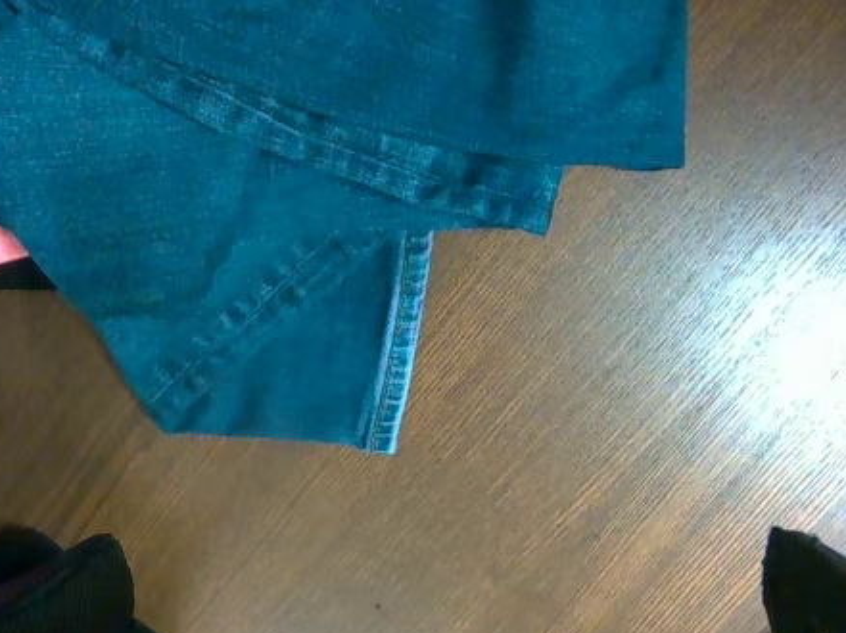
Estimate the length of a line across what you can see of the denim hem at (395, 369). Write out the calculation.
True span ≈ 10.2 cm
Endpoints: (379, 452), (422, 235)
Apparent span = √((422 − 379)² + (452 − 235)²) = 221 px
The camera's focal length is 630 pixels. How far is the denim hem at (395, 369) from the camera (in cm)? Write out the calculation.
Distance from the camera = focal length × true span / apparent span = 630 × 10.2 / 221 = 29.1 cm
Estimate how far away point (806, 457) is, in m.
0.303
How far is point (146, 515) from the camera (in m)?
0.308
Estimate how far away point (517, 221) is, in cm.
25.9
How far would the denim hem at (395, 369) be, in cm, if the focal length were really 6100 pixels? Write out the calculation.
Distance from the camera = focal length × true span / apparent span = 6100 × 10.2 / 221 = 281.5 cm
